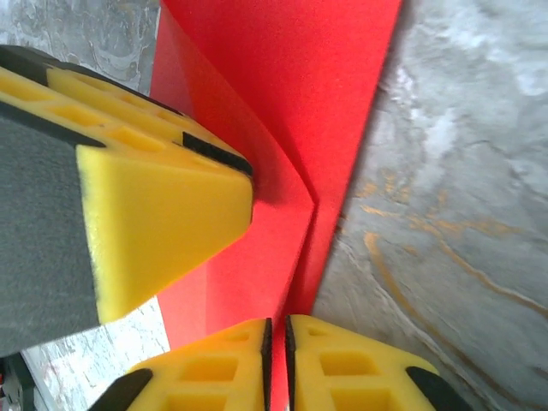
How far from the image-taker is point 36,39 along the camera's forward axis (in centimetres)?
21.6

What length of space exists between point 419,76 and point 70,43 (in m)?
0.19

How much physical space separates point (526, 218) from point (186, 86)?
0.349 ft

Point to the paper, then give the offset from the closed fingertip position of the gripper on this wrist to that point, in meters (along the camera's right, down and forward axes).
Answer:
(317, 78), offset (0.009, -0.067, -0.012)

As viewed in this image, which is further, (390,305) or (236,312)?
(236,312)

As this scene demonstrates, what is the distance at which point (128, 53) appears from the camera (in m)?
0.14

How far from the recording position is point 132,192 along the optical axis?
0.06m

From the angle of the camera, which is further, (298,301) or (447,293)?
(298,301)

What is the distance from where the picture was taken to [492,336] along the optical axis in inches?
2.59

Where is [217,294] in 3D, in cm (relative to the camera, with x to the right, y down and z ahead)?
(-2.0, 3.0, 11.5)

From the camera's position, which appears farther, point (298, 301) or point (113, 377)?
point (113, 377)

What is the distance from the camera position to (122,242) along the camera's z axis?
61 mm

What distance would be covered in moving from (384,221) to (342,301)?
0.081 feet

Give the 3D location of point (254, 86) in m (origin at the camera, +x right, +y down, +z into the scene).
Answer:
(-0.006, -0.034, 0.096)

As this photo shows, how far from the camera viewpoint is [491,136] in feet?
0.20

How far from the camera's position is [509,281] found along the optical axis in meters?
0.06

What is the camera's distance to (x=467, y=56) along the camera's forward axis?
0.06 metres

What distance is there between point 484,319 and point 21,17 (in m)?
0.31
